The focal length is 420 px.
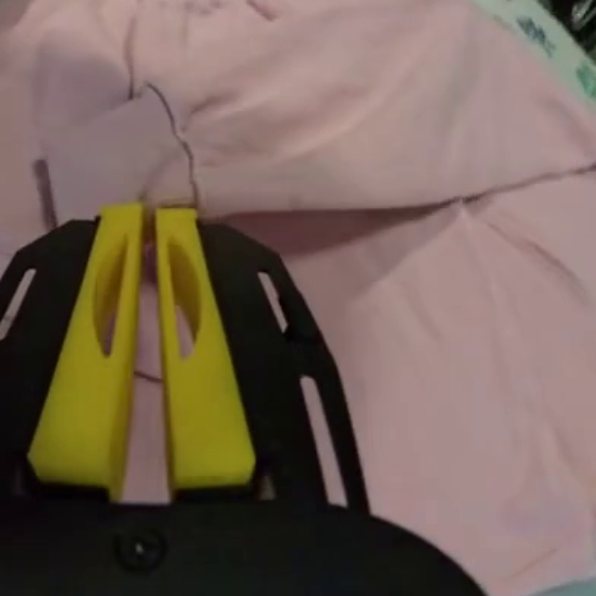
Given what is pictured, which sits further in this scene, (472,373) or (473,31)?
(473,31)

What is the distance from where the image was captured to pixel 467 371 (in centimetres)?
37.0

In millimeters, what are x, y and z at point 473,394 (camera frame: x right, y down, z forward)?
(154, 84, 368)

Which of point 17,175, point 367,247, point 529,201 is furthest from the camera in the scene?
point 529,201

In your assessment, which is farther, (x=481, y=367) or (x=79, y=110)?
(x=481, y=367)

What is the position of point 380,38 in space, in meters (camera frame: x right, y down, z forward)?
(0.105, -0.263, 0.409)

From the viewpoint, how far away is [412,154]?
1.223ft

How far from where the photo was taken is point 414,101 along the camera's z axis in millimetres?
397

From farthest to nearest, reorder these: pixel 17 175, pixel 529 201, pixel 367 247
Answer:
pixel 529 201 → pixel 367 247 → pixel 17 175

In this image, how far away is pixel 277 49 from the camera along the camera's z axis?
1.124ft

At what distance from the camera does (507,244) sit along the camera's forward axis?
43.4cm

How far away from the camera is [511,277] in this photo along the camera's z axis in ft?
1.390

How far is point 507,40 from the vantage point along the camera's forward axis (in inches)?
23.65

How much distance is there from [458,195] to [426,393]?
179 millimetres

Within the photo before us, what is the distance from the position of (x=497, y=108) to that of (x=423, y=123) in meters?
0.194

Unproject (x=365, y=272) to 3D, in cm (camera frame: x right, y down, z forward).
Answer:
(5.3, -1.8, 34.0)

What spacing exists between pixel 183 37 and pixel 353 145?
174mm

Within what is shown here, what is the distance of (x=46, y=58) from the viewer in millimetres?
271

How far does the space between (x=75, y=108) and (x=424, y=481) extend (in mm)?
399

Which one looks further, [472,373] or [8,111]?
[472,373]

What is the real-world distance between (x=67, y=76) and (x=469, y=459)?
18.07 inches

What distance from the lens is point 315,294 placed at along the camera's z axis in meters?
0.318
